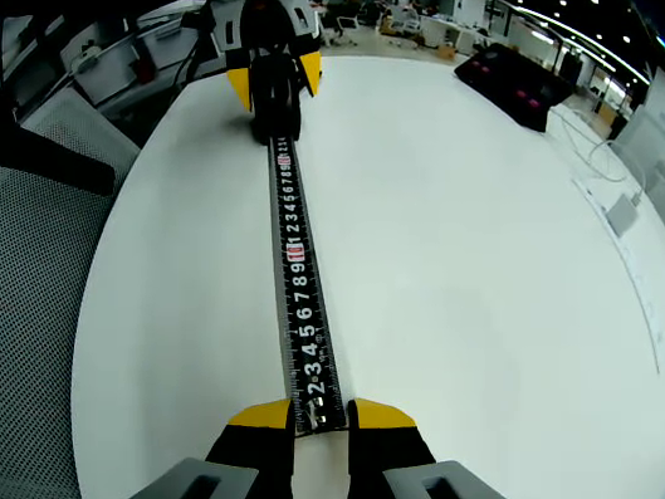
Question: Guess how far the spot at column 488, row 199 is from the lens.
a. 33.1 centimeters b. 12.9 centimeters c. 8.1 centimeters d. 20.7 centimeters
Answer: d

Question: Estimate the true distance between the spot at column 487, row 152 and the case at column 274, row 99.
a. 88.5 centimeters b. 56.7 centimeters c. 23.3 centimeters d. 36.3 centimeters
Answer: c

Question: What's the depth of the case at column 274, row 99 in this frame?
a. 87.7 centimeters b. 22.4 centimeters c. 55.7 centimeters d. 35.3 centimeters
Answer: b

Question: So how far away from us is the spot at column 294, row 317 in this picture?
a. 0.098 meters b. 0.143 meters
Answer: b

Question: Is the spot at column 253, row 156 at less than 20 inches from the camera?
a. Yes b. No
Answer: a

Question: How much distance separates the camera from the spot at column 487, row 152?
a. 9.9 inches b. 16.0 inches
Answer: a

